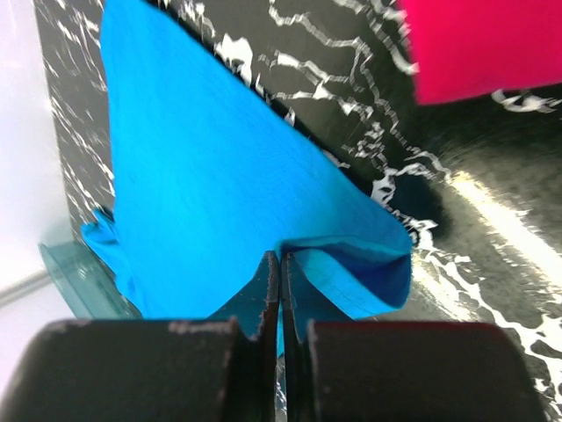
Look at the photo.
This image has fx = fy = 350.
**How much farther from the viewer is point (159, 174) than point (483, 116)? Answer in a sentence.**
The additional distance from the camera to point (159, 174), beyond point (483, 116), is 23.8 cm.

**I need to know which is nearer the camera, point (110, 255) or point (380, 112). Answer in a sentence.**
Measured from the camera, the closer of point (110, 255) and point (380, 112) is point (380, 112).

**Distance of point (357, 39) from camera < 8.6 cm?**
No

**Depth of point (37, 205) minus depth of point (37, 54)? Answer in a sentence.**
The difference in camera distance, point (37, 205) minus point (37, 54), is 22.7 cm.

**How far are point (159, 174) and point (380, 112) from each other? Answer in a sentence.**
The real-world distance between point (159, 174) and point (380, 112) is approximately 28.4 cm.

**How far would I have to move to get from point (37, 54) to point (357, 39) in a straight line? Answer in a sentence.**
Between point (37, 54) and point (357, 39), the distance is 52.6 cm.

